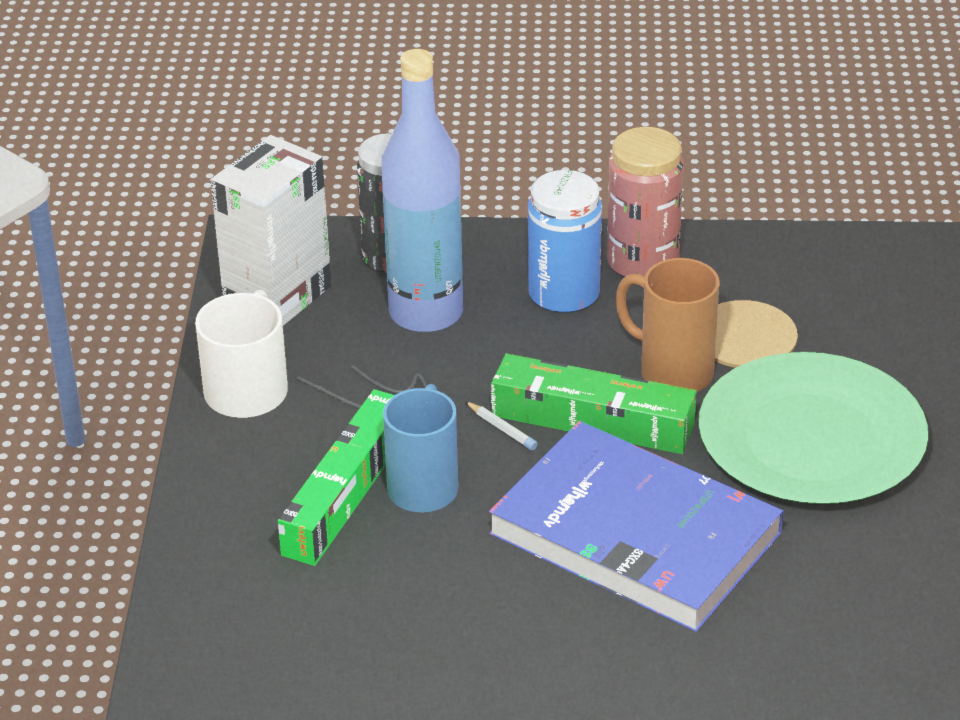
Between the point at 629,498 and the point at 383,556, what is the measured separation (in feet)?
0.753

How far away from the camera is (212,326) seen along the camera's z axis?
237.8cm

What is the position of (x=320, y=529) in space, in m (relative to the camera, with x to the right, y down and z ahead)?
(-0.143, 0.152, 2.198)

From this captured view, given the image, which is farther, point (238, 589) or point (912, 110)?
point (912, 110)

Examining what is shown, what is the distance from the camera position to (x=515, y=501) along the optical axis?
2.230 meters

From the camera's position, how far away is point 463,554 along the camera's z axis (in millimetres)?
2218

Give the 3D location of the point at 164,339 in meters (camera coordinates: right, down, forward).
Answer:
(-0.478, -0.031, 3.712)

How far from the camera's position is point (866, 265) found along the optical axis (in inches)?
99.82

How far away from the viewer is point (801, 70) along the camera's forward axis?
425.0 cm

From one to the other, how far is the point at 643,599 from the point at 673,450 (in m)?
0.204

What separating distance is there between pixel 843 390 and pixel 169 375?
1513 millimetres

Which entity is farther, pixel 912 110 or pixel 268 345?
pixel 912 110

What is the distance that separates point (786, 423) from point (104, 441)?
1.458 meters

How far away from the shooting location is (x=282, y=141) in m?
2.437

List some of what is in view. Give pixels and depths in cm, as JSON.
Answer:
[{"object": "mug", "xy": [242, 354], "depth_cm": 231.7}]

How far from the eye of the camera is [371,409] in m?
2.304

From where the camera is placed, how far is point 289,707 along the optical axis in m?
2.080

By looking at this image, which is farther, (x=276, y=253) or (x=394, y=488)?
(x=276, y=253)
